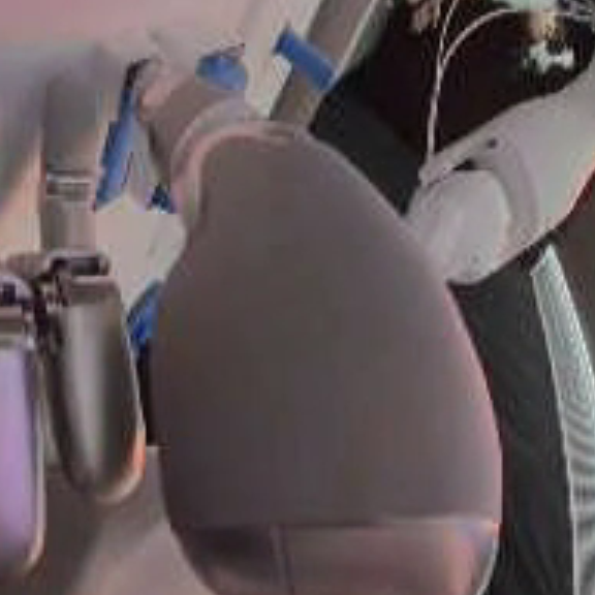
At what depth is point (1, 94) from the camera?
3.22 inches

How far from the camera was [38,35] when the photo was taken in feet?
0.271

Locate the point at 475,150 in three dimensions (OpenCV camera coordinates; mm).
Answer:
(204, -119, 451)

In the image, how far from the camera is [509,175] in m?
0.424

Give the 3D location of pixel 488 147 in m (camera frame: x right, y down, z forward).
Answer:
(0.216, -0.120, 0.445)

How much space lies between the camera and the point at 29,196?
11.8 centimetres

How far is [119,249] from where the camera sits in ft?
0.738

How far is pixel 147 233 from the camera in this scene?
25.6 cm

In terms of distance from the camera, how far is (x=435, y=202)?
428 millimetres

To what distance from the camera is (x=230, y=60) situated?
0.155m

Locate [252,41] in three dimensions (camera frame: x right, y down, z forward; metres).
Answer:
(-0.021, -0.119, 0.228)

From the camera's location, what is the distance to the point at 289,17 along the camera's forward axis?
0.268 meters
